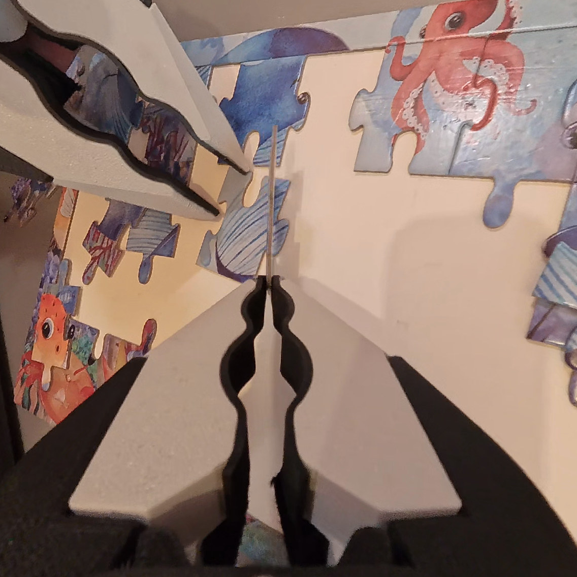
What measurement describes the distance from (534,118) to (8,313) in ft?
0.981

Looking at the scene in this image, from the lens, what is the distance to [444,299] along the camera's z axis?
139 millimetres

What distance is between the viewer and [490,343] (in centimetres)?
13.0

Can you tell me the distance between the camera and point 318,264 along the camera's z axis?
16.2 centimetres

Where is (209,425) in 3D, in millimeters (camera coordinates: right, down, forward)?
(-15, 27, 76)

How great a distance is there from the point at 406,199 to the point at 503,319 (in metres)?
0.052

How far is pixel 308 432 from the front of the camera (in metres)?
0.075

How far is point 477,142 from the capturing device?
0.143 m

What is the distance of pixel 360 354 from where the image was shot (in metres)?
0.097

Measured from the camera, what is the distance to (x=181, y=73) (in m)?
0.150

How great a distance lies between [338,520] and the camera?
6.7 centimetres

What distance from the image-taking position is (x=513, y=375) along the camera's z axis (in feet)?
0.412

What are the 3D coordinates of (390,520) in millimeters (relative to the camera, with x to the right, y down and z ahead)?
(16, 36, 61)

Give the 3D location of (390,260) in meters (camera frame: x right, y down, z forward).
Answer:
(0.036, -0.009, 0.149)

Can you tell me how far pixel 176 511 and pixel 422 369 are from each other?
9.9 centimetres
